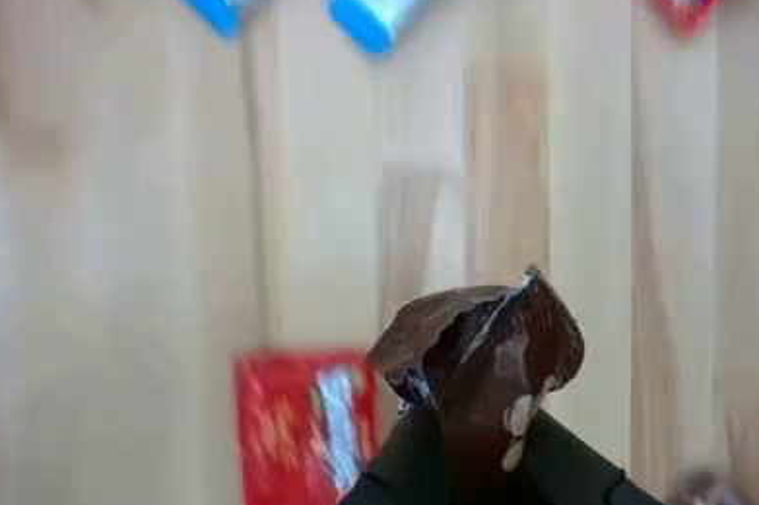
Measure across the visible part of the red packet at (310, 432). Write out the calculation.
Physical size ≈ 6.5 cm
Edges: (239, 436), (375, 430)
Size in the image = √((375 − 239)² + (436 − 430)²) = 136 px
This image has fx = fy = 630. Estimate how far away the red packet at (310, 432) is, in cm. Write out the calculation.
Depth = focal length × physical size ÷ size in the image = 630 × 6.5 ÷ 136 = 30.1 cm
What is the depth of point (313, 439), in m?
0.302
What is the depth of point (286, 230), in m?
0.299
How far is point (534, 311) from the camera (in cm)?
8.6
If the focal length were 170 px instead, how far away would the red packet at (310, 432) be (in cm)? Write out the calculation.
Depth = focal length × physical size ÷ size in the image = 170 × 6.5 ÷ 136 = 8.1 cm
